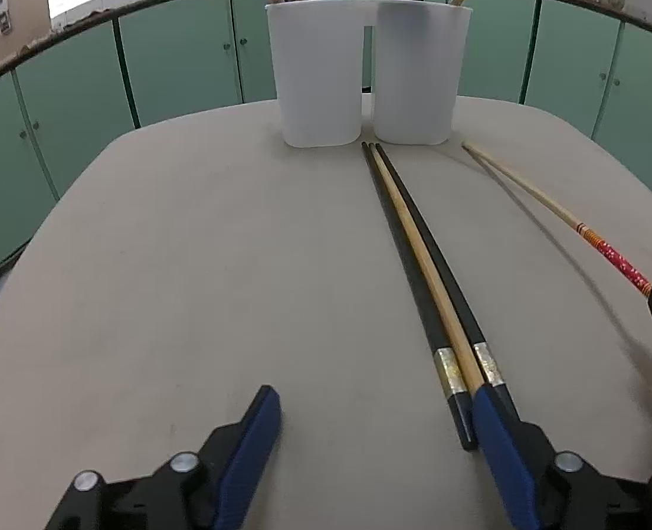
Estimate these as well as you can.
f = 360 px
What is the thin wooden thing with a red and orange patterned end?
It looks like a chopstick with a decorated end.
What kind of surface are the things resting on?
They are resting on a plain, light beige tabletop.
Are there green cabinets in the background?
Yes, there are pale green cabinets behind the table.
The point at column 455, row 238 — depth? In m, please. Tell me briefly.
Somewhere near 0.187 m.
